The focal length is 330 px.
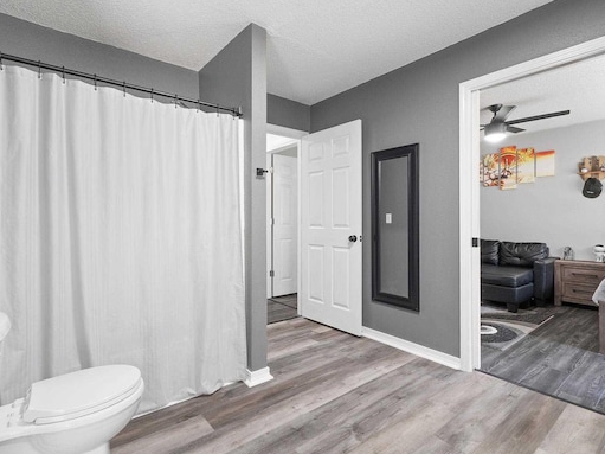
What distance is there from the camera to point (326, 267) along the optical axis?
3556 mm

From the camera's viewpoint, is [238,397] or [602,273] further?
[602,273]

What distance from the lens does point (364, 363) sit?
2661 millimetres

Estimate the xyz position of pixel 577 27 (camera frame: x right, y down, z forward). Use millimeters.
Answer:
(1631, -1187, 1988)

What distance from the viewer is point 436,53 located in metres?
2.69

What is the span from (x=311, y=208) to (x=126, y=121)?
2209 mm

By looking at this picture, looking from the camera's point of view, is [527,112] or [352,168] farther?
[527,112]

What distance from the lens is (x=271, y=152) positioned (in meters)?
4.74

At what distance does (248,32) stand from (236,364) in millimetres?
2365

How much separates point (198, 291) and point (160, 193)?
68 cm

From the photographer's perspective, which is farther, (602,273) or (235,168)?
(602,273)

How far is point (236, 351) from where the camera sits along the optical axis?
91.3 inches

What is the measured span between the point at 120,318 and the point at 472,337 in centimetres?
244

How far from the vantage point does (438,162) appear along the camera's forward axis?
2.69 meters

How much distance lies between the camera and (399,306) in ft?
9.92

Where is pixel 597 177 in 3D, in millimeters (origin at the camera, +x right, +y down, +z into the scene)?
(4000, -682, 4590)

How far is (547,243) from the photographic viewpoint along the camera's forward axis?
4994 millimetres

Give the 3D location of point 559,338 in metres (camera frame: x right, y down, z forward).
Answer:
(2.44, 1.06, 3.23)

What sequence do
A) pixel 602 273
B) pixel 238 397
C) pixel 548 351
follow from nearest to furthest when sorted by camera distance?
pixel 238 397 < pixel 548 351 < pixel 602 273

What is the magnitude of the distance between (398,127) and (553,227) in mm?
3529

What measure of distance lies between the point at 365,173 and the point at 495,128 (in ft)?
5.68

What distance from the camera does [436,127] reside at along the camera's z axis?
8.86 ft

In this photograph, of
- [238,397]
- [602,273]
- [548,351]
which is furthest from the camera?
[602,273]
